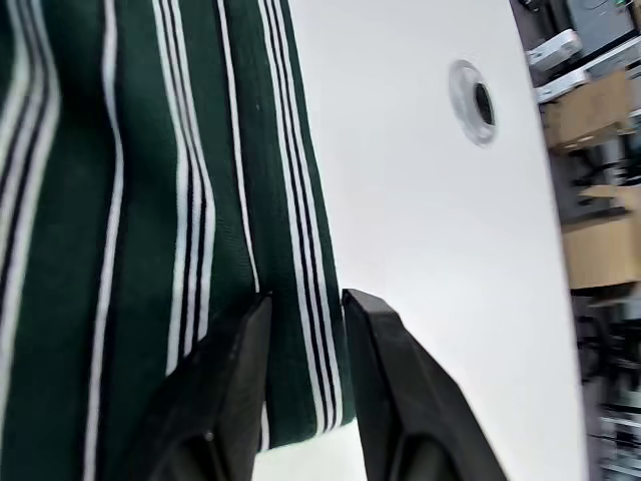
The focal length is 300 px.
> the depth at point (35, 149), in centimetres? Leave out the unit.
7.6
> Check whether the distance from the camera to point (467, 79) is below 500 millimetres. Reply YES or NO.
YES
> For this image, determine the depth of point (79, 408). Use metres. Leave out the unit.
0.074
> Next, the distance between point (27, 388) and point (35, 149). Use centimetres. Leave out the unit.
5.9
